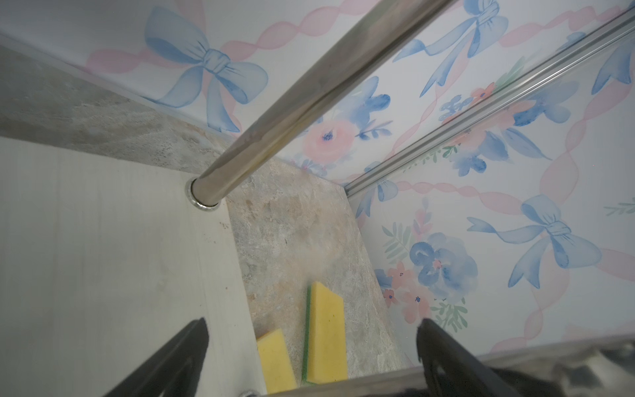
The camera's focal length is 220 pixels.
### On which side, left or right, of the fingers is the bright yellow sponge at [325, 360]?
Hmm, right.

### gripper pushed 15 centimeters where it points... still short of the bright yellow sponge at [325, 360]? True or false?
False.

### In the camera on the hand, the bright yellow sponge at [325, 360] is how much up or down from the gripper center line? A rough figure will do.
Shift 20 centimeters down to line up.

